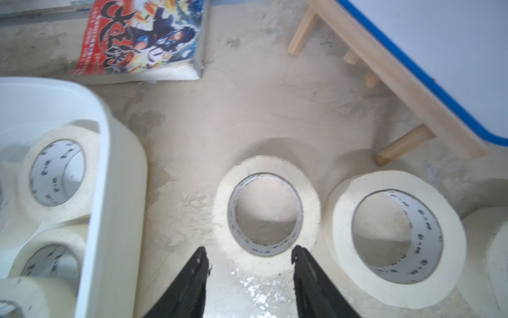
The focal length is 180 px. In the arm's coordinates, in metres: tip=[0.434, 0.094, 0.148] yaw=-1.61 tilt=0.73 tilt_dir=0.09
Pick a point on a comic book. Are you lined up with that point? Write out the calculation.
Comic book: at (143, 40)
Spot straight below the gripper: (264, 230)
Gap right in the picture: about -0.183 m
Gap up in the picture: about 0.259 m
Picture right, in the arm's axes = (cos(yaw), sin(yaw)) = (cos(-1.61), sin(-1.61)) = (-0.039, -0.999)
Picture up, in the arm's axes = (-sin(yaw), cos(yaw)) = (0.999, -0.039)
Move = gap right * picture right + gap up * picture up = -0.183 * (-0.039, -0.999) + 0.259 * (0.999, -0.039) = (0.266, 0.173) m
Target = tip + move = (0.434, 0.094) + (0.266, 0.173) = (0.700, 0.267) m
Length of the move = sqrt(0.266^2 + 0.173^2) = 0.317 m
Lined up (within 0.02 m)? 0.317 >= 0.02, so no
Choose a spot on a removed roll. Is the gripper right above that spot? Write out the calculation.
Removed roll: at (59, 169)
Spot straight below the gripper: (264, 230)
Gap right in the picture: about -0.301 m
Gap up in the picture: about 0.074 m
Picture right, in the arm's axes = (cos(yaw), sin(yaw)) = (cos(-1.61), sin(-1.61)) = (-0.039, -0.999)
Picture up, in the arm's axes = (-sin(yaw), cos(yaw)) = (0.999, -0.039)
Move = gap right * picture right + gap up * picture up = -0.301 * (-0.039, -0.999) + 0.074 * (0.999, -0.039) = (0.086, 0.298) m
Target = tip + move = (0.434, 0.094) + (0.086, 0.298) = (0.520, 0.392) m
Length of the move = sqrt(0.086^2 + 0.298^2) = 0.310 m
Lined up (within 0.02 m)? 0.310 >= 0.02, so no
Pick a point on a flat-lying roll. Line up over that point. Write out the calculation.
Flat-lying roll: at (43, 297)
Spot straight below the gripper: (264, 230)
Gap right in the picture: about -0.197 m
Gap up in the picture: about -0.050 m
Picture right, in the arm's axes = (cos(yaw), sin(yaw)) = (cos(-1.61), sin(-1.61)) = (-0.039, -0.999)
Picture up, in the arm's axes = (-sin(yaw), cos(yaw)) = (0.999, -0.039)
Move = gap right * picture right + gap up * picture up = -0.197 * (-0.039, -0.999) + (-0.050) * (0.999, -0.039) = (-0.042, 0.199) m
Target = tip + move = (0.434, 0.094) + (-0.042, 0.199) = (0.392, 0.293) m
Length of the move = sqrt((-0.042)^2 + 0.199^2) = 0.203 m
Lined up to begin with (within 0.02 m)? 0.203 >= 0.02, so no
